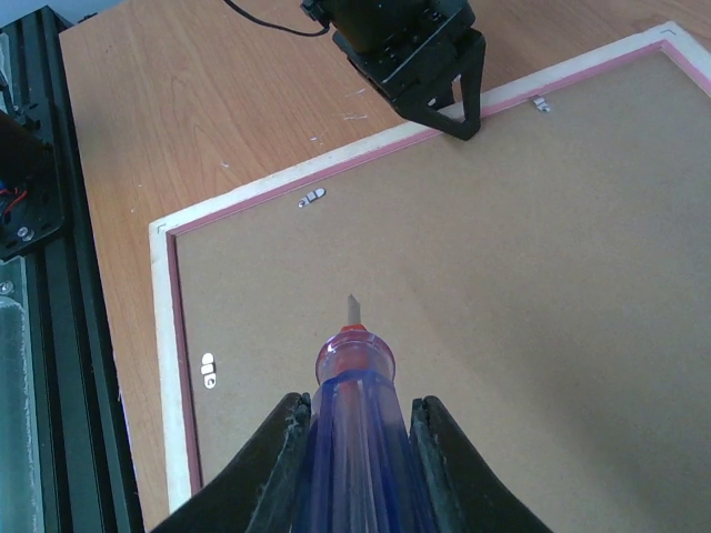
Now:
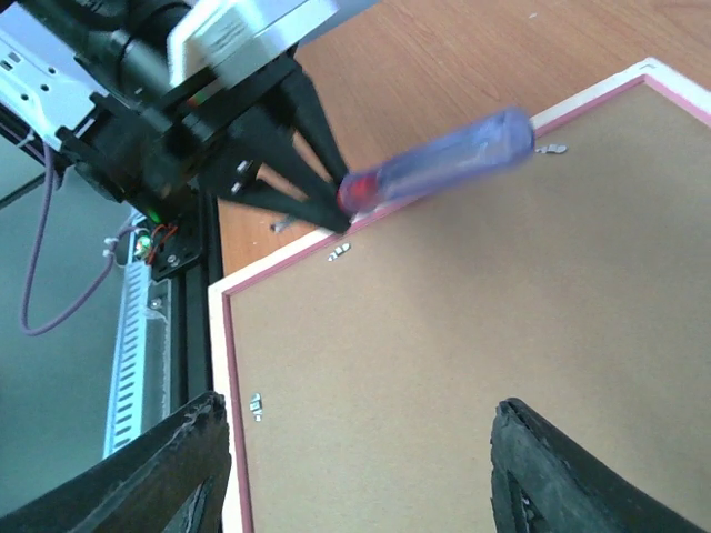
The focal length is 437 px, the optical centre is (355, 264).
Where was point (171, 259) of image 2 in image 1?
[22, 232]
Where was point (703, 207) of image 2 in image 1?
[595, 171]
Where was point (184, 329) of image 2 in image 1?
[49, 317]
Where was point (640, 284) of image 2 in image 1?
[543, 248]
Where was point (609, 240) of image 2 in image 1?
[514, 204]
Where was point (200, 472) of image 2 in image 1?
on the gripper
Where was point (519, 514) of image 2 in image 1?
on the gripper
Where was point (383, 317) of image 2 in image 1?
[289, 291]
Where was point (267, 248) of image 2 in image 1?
[148, 216]
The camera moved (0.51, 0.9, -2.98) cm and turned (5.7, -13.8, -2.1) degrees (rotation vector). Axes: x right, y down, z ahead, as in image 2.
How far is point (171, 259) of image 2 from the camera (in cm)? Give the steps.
In image 1: (22, 232)
Lens distortion: small
Without the rotation = (22, 232) rotated by (-5.7, 13.8, 2.1) degrees = (166, 268)
Parallax in y = 268 - 259 = 9 px, too small to triangulate
Estimated depth ~ 48.0 cm
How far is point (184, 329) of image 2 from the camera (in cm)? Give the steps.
In image 1: (49, 317)
Lens distortion: small
Without the rotation = (49, 317) rotated by (-5.7, 13.8, 2.1) degrees = (180, 344)
Parallax in y = 344 - 329 = 15 px
Pixels from centre = 344 - 264 = 80 px
Depth = (focal length * move down - pixels from centre * move ahead) / parallax = (437 * 0.9 - 80 * (-2.98)) / 15 = (393.3 - (-238.4)) / 15 = 631.7 / 15 = 42.1 cm
